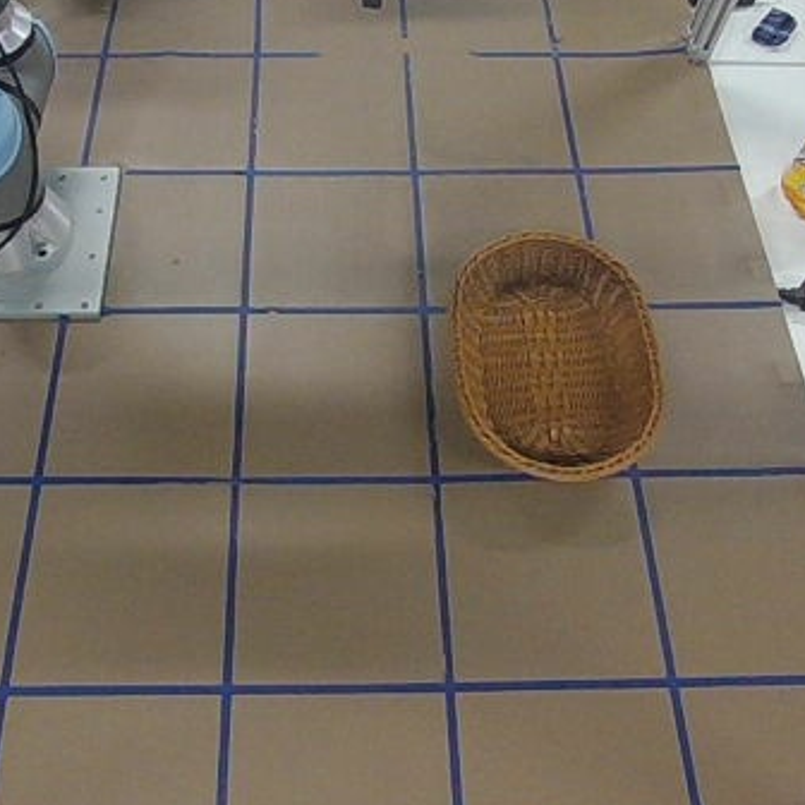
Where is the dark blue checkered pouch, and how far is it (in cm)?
(775, 27), 152.3 cm
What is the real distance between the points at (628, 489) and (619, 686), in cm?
22.9
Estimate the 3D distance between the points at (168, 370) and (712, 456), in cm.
68.7
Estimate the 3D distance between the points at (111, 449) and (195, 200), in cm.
39.6
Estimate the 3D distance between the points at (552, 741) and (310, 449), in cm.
41.9
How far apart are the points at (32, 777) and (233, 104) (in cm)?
95.7
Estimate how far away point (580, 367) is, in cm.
111.5
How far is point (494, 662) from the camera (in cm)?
95.6
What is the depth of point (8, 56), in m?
1.072
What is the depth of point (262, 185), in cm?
129.0
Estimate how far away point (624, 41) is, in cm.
143.2
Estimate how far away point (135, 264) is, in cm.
122.3
